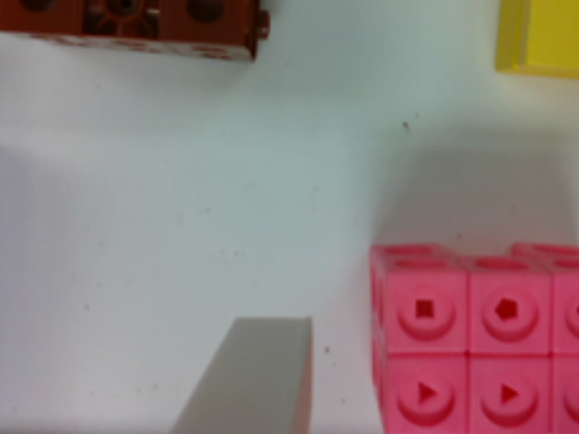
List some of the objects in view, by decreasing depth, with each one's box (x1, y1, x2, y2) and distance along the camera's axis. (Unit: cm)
- pink cube block: [370, 243, 451, 322]; 21.5 cm
- pink cube block: [372, 250, 467, 355]; 18.6 cm
- pink cube block: [462, 255, 551, 355]; 18.6 cm

